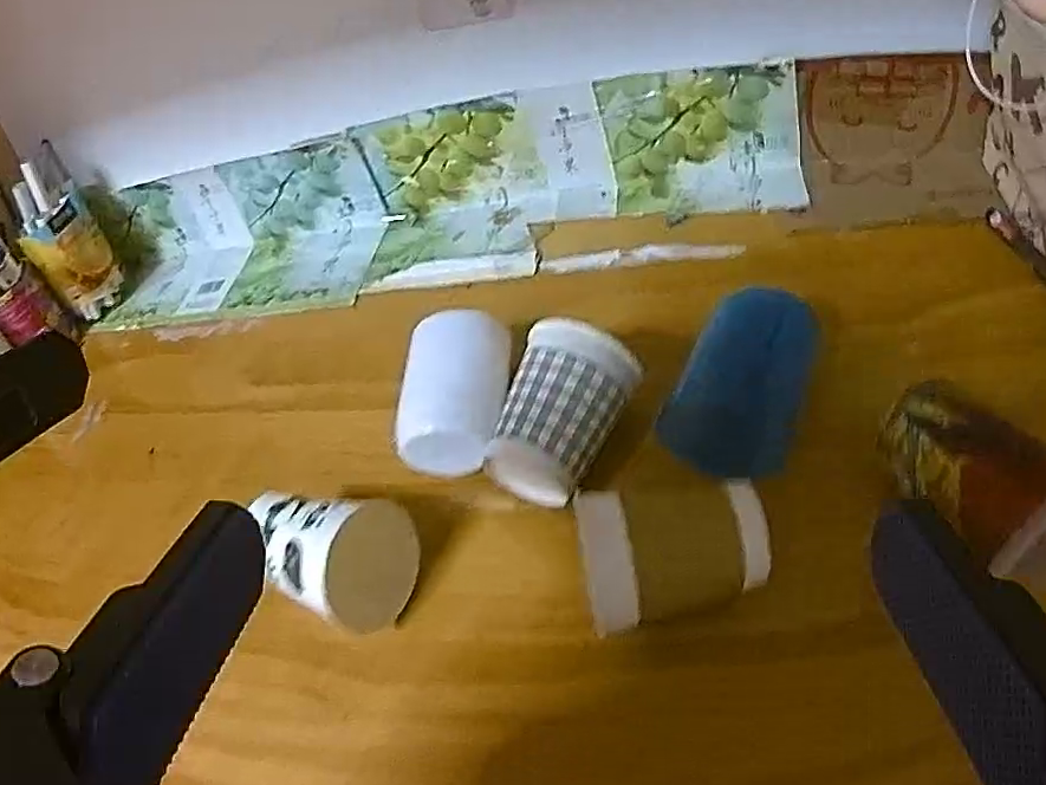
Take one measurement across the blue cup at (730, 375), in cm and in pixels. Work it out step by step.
Actual size ≈ 6.8 cm
Endpoints: (690, 355), (802, 411)
Size in the image = √((802 − 690)² + (411 − 355)²) = 125 px
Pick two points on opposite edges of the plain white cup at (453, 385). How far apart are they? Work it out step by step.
Actual size ≈ 10.4 cm
Endpoints: (434, 476), (470, 310)
Size in the image = √((470 − 434)² + (476 − 310)²) = 170 px
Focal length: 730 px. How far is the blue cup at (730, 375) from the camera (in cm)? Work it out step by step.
Distance from the camera = focal length × actual size / size in the image = 730 × 6.8 / 125 = 39.7 cm
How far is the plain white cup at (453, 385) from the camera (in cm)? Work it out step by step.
Distance from the camera = focal length × actual size / size in the image = 730 × 10.4 / 170 = 44.7 cm
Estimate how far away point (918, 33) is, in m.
0.480
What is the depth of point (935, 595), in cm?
8.5
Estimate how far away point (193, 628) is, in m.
0.082
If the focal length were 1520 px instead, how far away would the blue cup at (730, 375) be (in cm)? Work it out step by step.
Distance from the camera = focal length × actual size / size in the image = 1520 × 6.8 / 125 = 82.7 cm
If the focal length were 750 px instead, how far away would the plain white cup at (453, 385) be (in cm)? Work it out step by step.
Distance from the camera = focal length × actual size / size in the image = 750 × 10.4 / 170 = 45.9 cm
